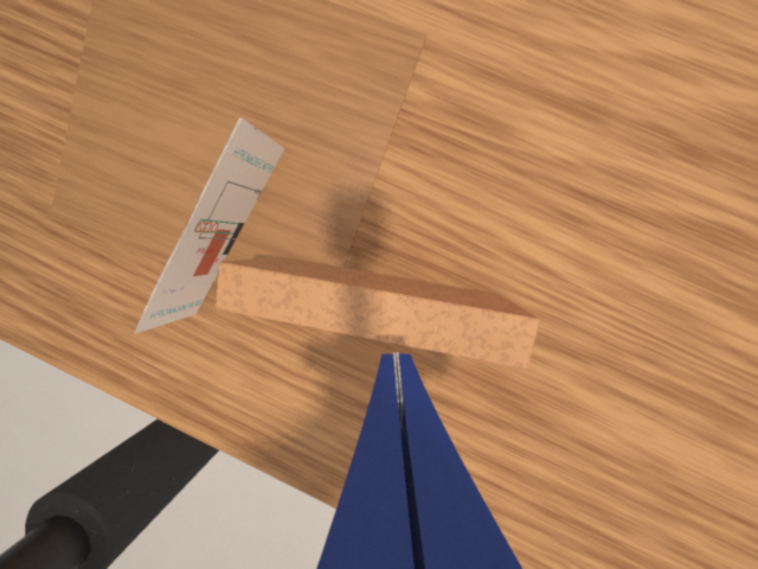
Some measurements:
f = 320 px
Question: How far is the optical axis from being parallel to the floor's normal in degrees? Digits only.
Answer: 10

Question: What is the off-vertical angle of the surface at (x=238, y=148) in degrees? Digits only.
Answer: 0

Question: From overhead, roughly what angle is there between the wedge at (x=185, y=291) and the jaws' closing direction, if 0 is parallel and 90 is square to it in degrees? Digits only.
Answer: 58

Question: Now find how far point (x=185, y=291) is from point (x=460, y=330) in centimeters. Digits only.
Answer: 20

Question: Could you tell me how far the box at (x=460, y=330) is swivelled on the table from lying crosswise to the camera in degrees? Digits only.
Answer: 9

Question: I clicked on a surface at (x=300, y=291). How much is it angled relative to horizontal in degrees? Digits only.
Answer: 0

